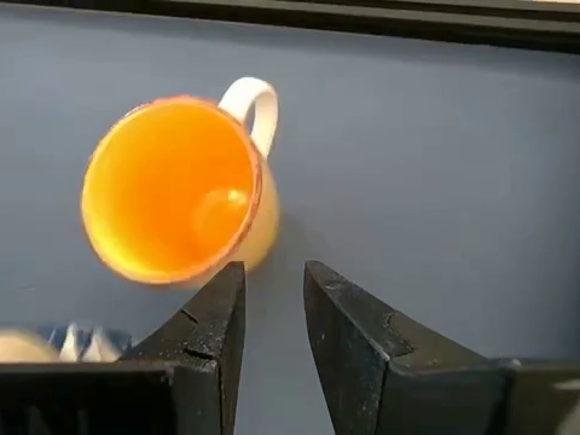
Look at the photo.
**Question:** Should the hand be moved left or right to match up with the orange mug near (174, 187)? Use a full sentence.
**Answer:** The side of the gripper that the orange mug near (174, 187) is on is the left.

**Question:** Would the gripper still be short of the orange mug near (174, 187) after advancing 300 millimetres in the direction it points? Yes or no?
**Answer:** no

